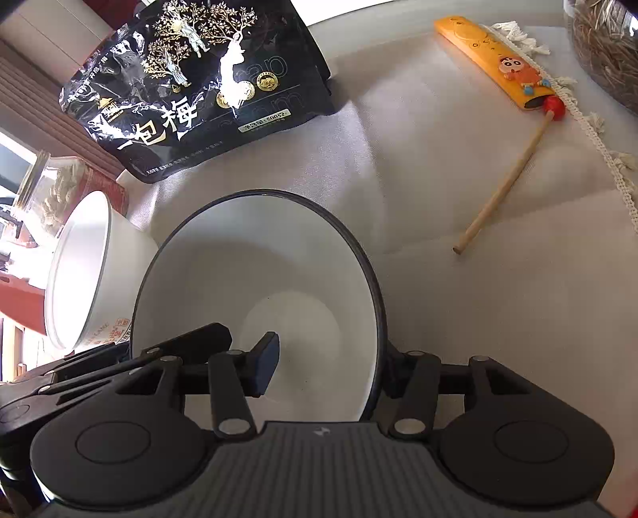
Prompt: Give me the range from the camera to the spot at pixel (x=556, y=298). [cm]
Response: 13.4 cm

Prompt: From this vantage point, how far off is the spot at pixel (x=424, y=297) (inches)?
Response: 6.5 in

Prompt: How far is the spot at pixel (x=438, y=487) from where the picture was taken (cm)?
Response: 3.8 cm

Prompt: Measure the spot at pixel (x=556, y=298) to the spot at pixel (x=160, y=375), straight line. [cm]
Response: 19.7 cm

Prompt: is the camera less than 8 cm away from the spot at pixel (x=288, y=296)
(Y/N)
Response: N

